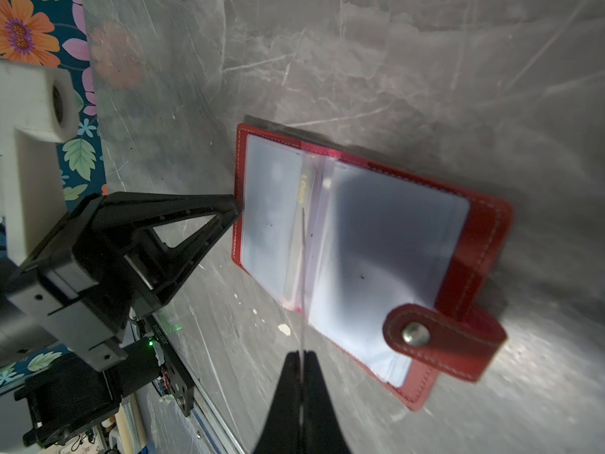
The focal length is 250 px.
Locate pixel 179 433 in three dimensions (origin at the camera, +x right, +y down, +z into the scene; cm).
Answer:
(-20.6, 32.2, 43.2)

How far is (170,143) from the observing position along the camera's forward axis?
259mm

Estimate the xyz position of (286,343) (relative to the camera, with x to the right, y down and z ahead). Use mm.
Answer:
(-12, 83, 196)

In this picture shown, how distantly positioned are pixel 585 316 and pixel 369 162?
90 mm

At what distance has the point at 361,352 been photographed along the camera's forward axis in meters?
0.14

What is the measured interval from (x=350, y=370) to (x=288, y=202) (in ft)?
0.34

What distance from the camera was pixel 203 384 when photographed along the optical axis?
1.103 ft

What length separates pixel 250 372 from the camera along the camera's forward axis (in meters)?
0.24

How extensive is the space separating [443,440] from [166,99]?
1.047ft

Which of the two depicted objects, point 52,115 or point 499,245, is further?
point 52,115

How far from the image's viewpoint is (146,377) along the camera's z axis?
38.7cm

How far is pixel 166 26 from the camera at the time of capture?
0.22m

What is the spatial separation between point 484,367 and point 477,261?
36 millimetres

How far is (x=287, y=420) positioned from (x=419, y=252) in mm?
78

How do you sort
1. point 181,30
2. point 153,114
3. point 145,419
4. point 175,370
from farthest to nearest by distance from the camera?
point 145,419 → point 175,370 → point 153,114 → point 181,30

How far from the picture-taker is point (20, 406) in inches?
11.78

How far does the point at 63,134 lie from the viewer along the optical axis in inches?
4.94

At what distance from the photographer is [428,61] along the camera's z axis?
9.6 cm

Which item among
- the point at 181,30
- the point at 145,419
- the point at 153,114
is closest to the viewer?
the point at 181,30

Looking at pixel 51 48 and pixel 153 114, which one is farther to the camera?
pixel 51 48

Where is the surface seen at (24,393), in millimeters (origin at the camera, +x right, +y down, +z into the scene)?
(-322, 180, 297)

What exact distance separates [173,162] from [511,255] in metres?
0.28
